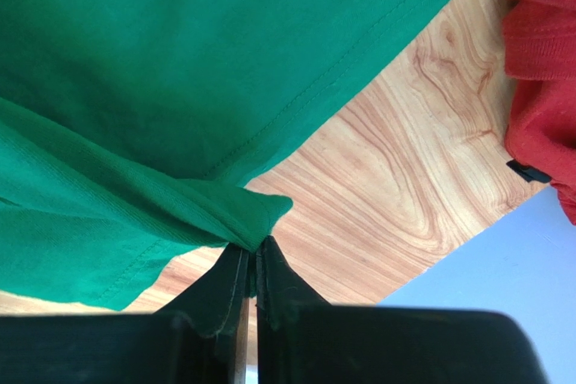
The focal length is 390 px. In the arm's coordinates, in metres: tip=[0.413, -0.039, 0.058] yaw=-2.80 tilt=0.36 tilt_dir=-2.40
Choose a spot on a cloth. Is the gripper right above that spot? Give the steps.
Cloth: at (572, 21)
Spot straight below the gripper: (221, 177)
Offset right in the image ≈ 0.118 m
Offset up in the image ≈ 0.067 m
Image right, in the arm's axes = (cos(yaw), sin(yaw)) = (cos(-2.80), sin(-2.80)) = (-0.942, -0.335)
Image up, in the arm's axes = (-sin(yaw), cos(yaw)) = (0.335, -0.942)
Move = offset right · image right + offset up · image up = 0.118 · (-0.942, -0.335) + 0.067 · (0.335, -0.942) = (-0.089, -0.103) m
Target = tip + move = (0.413, -0.039) + (-0.089, -0.103) = (0.324, -0.142) m
Distance to move = √((-0.089)² + (-0.103)²) = 0.136 m
Lined up (within 0.02 m)? 0.136 ≥ 0.02, so no
